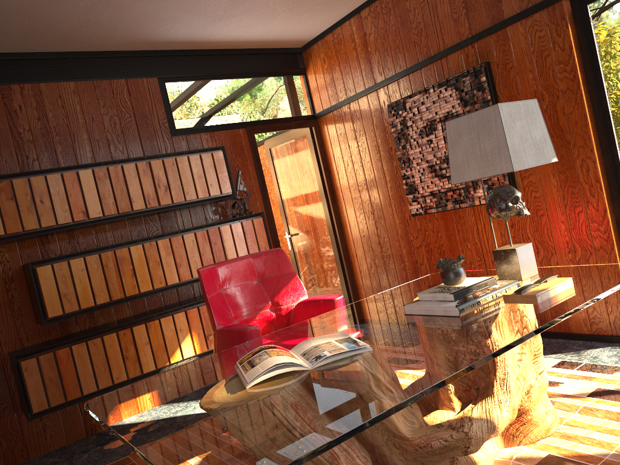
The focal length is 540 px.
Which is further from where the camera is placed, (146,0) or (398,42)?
(398,42)

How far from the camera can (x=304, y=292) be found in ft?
10.2

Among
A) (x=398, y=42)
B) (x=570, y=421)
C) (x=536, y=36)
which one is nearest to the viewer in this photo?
(x=570, y=421)

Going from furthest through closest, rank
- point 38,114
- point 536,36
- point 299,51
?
point 299,51 > point 38,114 > point 536,36

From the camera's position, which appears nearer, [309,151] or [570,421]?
[570,421]

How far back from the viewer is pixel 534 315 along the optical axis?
1.71 meters

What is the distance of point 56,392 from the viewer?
126 inches

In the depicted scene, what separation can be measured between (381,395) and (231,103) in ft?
11.6

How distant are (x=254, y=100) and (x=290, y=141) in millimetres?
674

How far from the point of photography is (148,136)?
13.1 ft

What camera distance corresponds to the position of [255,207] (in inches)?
175

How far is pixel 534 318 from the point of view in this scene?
5.50 ft

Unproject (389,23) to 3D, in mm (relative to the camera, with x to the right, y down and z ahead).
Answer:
(580, -1537, 3945)

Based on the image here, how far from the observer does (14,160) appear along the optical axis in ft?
11.4

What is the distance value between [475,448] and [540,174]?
75.1 inches

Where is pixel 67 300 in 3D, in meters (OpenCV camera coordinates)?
(-1.49, 0.42, 3.29)

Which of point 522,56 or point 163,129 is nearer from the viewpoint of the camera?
point 522,56

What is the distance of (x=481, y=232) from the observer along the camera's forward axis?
12.0 feet

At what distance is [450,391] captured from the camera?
213 centimetres

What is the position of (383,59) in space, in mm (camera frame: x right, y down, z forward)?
(557, -1314, 4066)

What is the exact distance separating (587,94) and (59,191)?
3.14 meters

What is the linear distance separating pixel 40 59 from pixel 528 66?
3147 millimetres

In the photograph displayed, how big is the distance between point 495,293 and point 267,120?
3031 mm
